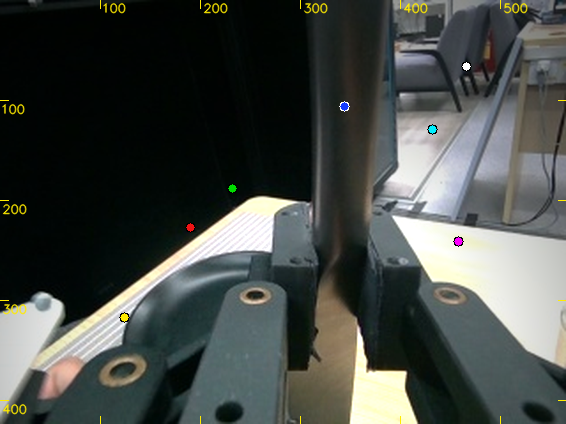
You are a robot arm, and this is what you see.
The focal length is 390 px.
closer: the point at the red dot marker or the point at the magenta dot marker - the point at the magenta dot marker
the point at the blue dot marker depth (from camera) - 0.07 meters
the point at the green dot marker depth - 1.69 meters
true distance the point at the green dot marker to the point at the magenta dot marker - 1.28 meters
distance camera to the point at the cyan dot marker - 2.82 meters
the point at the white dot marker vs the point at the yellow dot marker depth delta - 2.85 meters
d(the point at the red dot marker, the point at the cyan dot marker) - 2.07 meters
